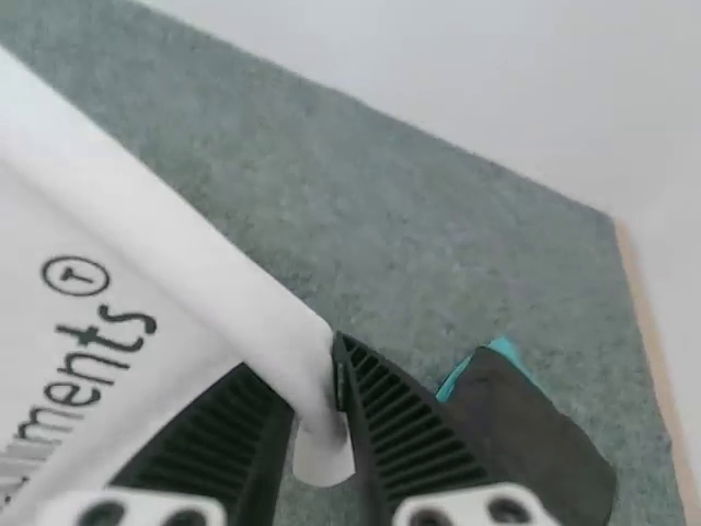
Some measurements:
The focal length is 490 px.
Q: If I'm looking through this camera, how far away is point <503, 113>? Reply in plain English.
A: 568 millimetres or so.
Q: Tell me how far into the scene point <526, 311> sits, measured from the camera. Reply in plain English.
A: Point <526, 311> sits about 487 millimetres away.
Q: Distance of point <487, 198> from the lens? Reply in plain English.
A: It's 555 millimetres away.
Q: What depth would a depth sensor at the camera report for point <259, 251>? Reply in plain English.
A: Approximately 401 millimetres.
